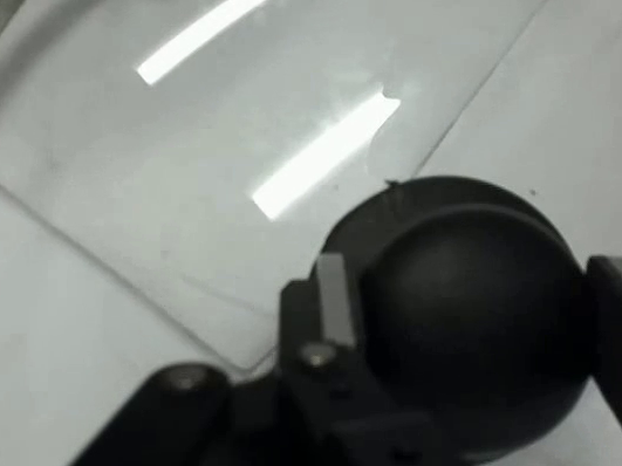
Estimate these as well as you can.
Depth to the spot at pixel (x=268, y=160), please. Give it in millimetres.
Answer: Around 249 millimetres.
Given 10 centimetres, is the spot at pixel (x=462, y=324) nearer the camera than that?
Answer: No
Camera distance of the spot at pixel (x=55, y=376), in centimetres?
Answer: The depth is 24 centimetres.
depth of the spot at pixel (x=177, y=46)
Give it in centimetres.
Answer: The depth is 25 centimetres.
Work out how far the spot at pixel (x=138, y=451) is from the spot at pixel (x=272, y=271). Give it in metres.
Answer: My estimate is 0.15 metres.
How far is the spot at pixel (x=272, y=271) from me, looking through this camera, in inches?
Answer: Estimated at 10 inches.
